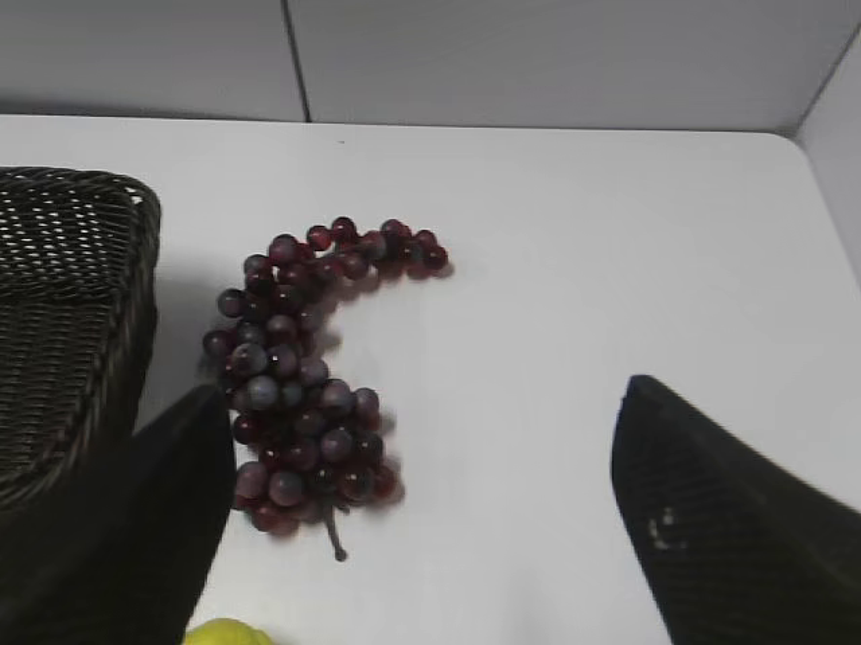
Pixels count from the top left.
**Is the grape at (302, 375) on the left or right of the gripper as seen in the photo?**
left

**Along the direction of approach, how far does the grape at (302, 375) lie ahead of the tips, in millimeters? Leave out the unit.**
214

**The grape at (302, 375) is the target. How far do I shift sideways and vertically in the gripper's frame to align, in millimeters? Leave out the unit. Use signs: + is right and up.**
-65, -115

